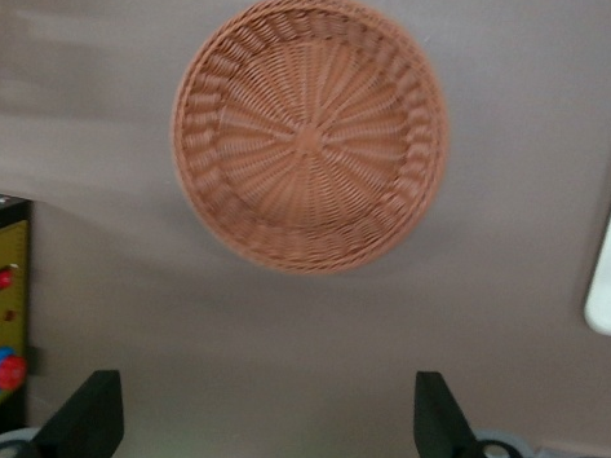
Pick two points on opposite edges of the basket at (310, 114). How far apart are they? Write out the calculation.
Actual size ≈ 28.9 cm
Edges: (173, 133), (447, 133)
Size in the image = 447 - 173 = 274 px
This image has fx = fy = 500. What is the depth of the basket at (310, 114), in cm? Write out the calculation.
Distance from the camera = focal length * actual size / size in the image = 500 * 28.9 / 274 = 52.7 cm
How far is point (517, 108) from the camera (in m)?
0.56
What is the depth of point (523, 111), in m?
0.56
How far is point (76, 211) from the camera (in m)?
0.63
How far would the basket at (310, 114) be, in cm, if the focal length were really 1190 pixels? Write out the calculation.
Distance from the camera = focal length * actual size / size in the image = 1190 * 28.9 / 274 = 125.5 cm
